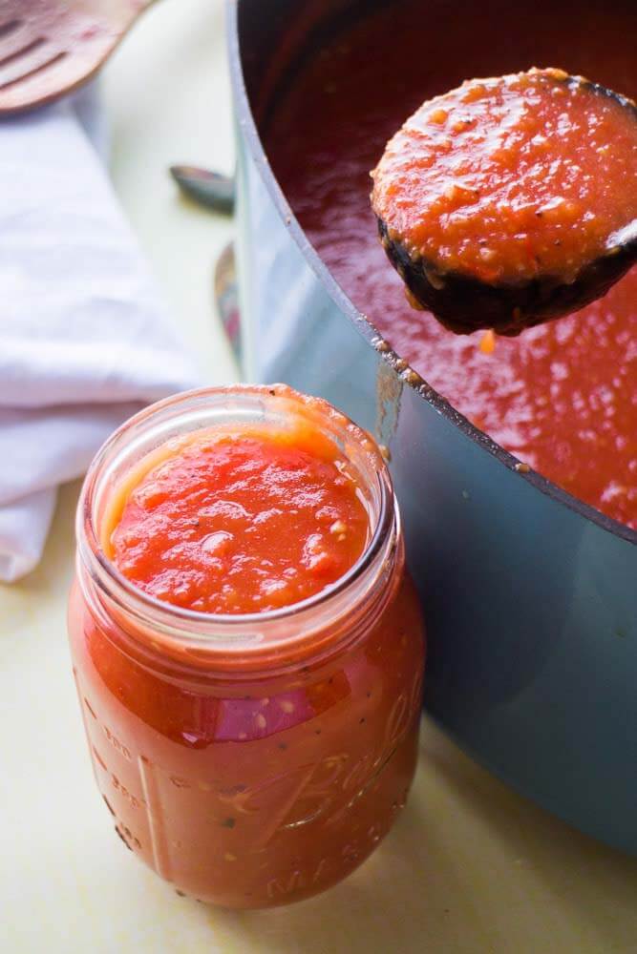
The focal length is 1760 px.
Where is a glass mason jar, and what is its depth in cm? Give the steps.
Position in the image: (248, 691)
Opposite edges: (225, 389), (267, 904)
Size in the image = √((267 − 225)² + (904 − 389)²) = 517 px
Actual size ≈ 11.8 cm
Distance from the camera = focal length × actual size ÷ size in the image = 1760 × 11.8 ÷ 517 = 40.2 cm
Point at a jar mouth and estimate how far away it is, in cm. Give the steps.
Position in the image: (196, 419)
Opposite edges: (78, 536), (388, 476)
Size in the image = √((388 − 78)² + (536 − 476)²) = 316 px
Actual size ≈ 7.1 cm
Distance from the camera = focal length × actual size ÷ size in the image = 1760 × 7.1 ÷ 316 = 39.5 cm
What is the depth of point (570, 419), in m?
0.473
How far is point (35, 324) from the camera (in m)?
0.527
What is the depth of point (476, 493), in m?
0.386
